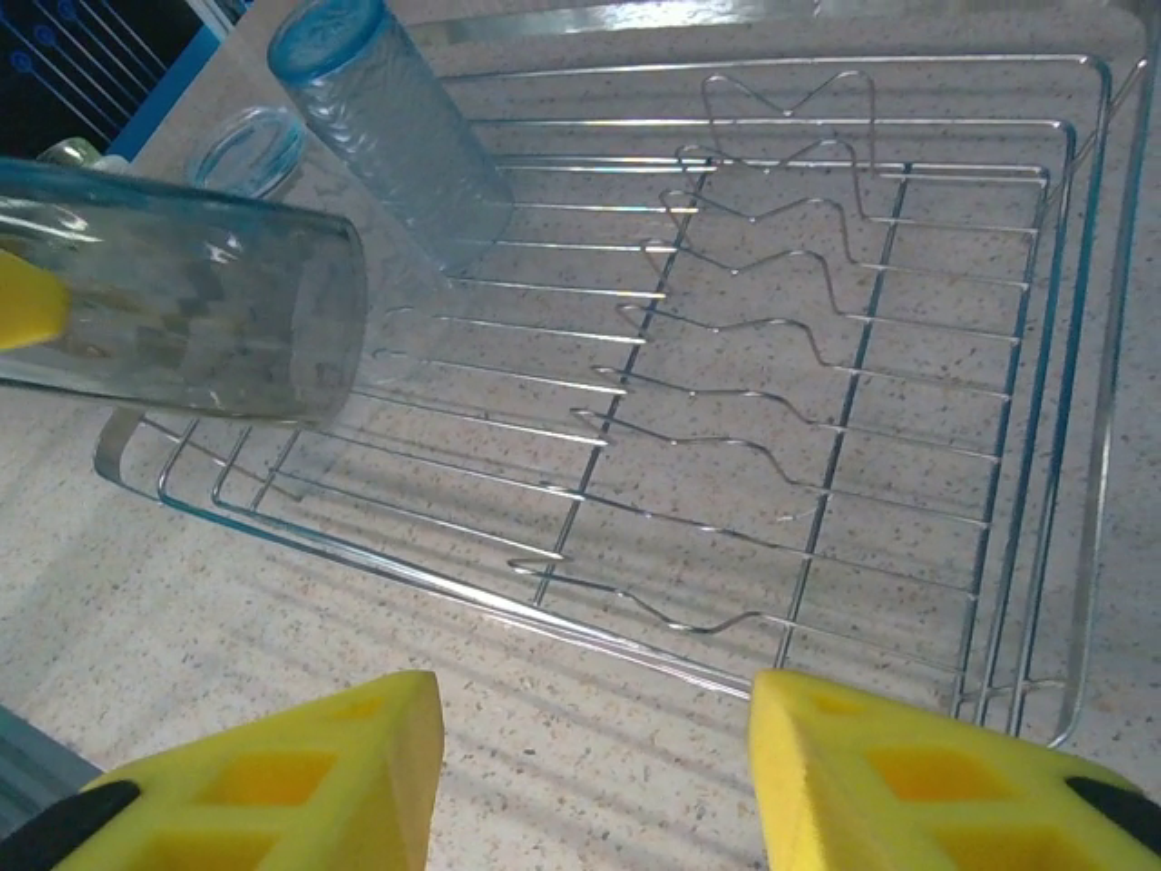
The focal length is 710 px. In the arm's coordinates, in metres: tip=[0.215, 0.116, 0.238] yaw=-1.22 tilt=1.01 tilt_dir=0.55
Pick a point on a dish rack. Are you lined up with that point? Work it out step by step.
Dish rack: at (751, 409)
Going straight down, the gripper lands at: (766, 799)
Offset right in the image ≈ 0.015 m, ignoring height (the point only appears left of the landing spot because of the viewpoint)
Offset up in the image ≈ 0.179 m
Image right, in the arm's axes = (cos(yaw), sin(yaw)) = (cos(-1.22), sin(-1.22)) = (0.344, -0.939)
Image up, in the arm's axes = (-sin(yaw), cos(yaw)) = (0.939, 0.344)
Move = offset right × image right + offset up × image up = 0.015 × (0.344, -0.939) + 0.179 × (0.939, 0.344) = (0.173, 0.047) m
Target = tip + move = (0.215, 0.116) + (0.173, 0.047) = (0.388, 0.163) m
Length of the move = √(0.173² + 0.047²) = 0.179 m
Lined up (within 0.02 m)? 0.179 ≥ 0.02, so no
